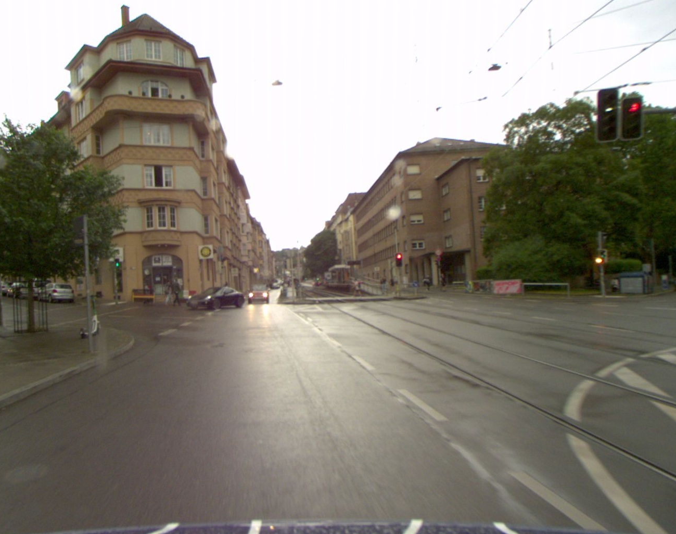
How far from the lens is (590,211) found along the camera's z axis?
3862 cm

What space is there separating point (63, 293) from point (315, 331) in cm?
2403

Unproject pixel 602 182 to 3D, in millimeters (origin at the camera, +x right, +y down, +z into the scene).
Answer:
(21432, -6931, 44484)

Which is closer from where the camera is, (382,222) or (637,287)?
(637,287)

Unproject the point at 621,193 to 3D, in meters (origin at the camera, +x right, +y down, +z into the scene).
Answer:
(20.73, -5.43, 40.35)

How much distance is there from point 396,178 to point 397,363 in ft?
212

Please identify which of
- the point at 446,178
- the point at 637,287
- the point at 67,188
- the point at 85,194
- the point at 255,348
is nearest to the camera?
the point at 255,348

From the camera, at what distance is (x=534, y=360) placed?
369 inches

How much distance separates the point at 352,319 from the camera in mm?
19224

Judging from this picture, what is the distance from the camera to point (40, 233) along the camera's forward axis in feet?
43.5

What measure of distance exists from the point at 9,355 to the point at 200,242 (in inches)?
1050

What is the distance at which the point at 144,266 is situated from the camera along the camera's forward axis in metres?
32.7

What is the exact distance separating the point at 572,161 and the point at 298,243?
74.2 feet

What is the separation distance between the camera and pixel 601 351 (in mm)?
10272

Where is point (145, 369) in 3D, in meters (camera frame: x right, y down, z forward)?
(-3.84, 2.02, 8.80)

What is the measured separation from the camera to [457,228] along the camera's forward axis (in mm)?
61169

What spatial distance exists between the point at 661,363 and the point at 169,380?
840cm

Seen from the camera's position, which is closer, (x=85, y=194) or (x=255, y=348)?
(x=255, y=348)

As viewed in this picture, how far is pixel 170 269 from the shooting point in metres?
39.3

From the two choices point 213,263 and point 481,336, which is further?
point 213,263

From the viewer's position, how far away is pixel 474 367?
890cm

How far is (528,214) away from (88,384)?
3932cm

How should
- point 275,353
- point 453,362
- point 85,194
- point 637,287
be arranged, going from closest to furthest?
1. point 453,362
2. point 275,353
3. point 85,194
4. point 637,287
